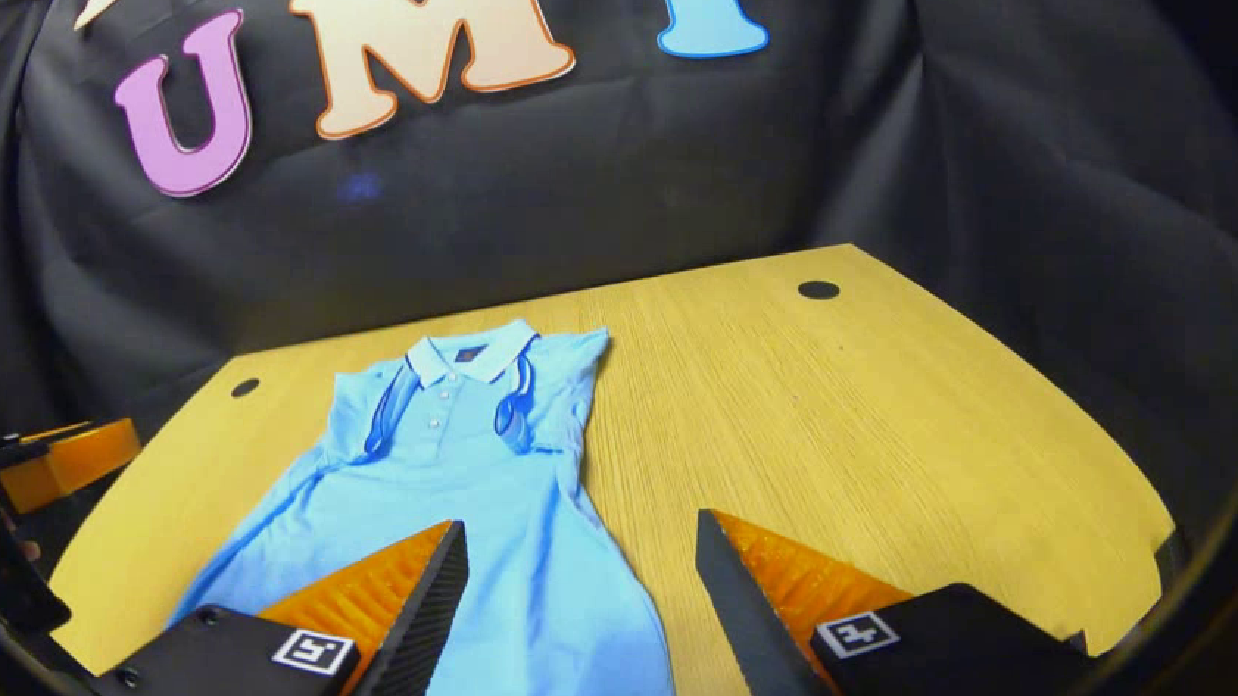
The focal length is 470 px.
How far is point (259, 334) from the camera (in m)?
0.680
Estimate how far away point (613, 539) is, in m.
0.288
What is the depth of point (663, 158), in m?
0.608
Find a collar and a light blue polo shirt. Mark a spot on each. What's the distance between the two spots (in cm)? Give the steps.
Collar: pixel (432, 355), depth ~ 56.4 cm
Light blue polo shirt: pixel (445, 458), depth ~ 39.0 cm
Gap across the image ~ 11.1 cm
Depth gap = 56.4 - 39.0 = 17.4 cm
Distance = sqrt(gap across the image**2 + depth gap**2) = sqrt(11.1**2 + 17.4**2) = 20.6 cm
